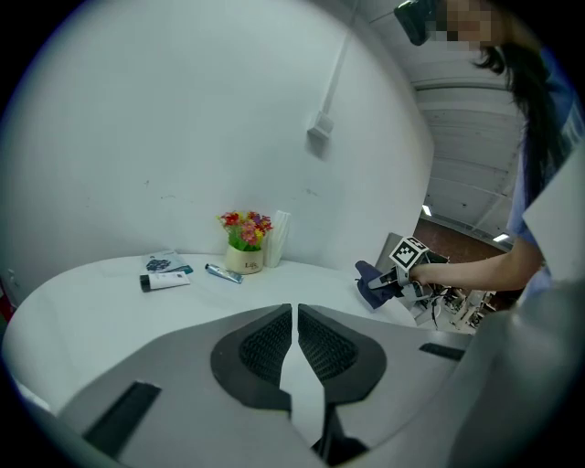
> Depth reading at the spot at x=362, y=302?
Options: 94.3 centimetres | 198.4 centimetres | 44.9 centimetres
44.9 centimetres
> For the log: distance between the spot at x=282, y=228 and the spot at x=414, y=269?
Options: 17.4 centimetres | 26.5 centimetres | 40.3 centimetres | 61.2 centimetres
40.3 centimetres
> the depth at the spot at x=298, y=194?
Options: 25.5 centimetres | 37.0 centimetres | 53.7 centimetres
53.7 centimetres
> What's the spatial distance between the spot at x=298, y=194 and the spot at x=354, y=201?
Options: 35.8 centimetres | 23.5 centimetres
35.8 centimetres
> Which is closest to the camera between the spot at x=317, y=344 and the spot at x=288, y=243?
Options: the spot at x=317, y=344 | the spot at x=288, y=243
the spot at x=317, y=344
